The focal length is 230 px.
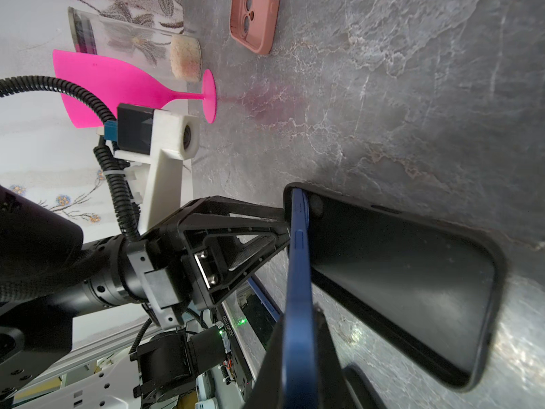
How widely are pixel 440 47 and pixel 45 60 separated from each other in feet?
1.973

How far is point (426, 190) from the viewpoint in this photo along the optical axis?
10.5 centimetres

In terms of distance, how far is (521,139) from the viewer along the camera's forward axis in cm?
7.2

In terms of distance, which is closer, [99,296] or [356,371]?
[356,371]

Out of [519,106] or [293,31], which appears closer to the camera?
[519,106]

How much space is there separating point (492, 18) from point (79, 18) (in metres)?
0.435

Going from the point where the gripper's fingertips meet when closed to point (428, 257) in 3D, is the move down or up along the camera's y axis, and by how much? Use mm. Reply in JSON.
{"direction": "up", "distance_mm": 23}

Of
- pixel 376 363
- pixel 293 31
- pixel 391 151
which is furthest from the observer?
pixel 293 31

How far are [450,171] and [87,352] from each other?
0.943 m

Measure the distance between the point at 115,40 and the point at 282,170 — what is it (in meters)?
0.466

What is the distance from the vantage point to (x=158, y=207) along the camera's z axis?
0.624ft

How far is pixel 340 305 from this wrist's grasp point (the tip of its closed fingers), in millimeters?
95

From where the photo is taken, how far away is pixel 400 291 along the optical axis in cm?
12.4

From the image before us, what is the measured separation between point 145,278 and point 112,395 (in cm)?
31.8

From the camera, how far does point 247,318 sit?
1.158ft

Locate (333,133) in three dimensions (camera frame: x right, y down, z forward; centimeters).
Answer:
(4.3, -4.6, 15.4)

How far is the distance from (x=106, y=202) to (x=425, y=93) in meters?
0.659

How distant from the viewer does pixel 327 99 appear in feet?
0.505

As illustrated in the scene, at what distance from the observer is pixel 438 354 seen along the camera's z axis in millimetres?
112

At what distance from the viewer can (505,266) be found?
82 millimetres

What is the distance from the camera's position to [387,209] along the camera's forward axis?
12.5 centimetres

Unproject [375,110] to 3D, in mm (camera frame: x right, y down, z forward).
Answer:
(59, -50, 123)

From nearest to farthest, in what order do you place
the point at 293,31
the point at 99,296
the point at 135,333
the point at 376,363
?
the point at 376,363
the point at 293,31
the point at 99,296
the point at 135,333

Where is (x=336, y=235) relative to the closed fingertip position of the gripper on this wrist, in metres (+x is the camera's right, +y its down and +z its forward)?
(0.035, -0.027, 0.065)

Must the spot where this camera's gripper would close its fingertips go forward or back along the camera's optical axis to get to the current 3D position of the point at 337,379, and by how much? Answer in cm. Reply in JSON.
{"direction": "back", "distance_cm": 3.3}

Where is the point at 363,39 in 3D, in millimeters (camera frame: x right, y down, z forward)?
(52, -88, 123)

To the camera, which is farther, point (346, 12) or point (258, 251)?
point (258, 251)
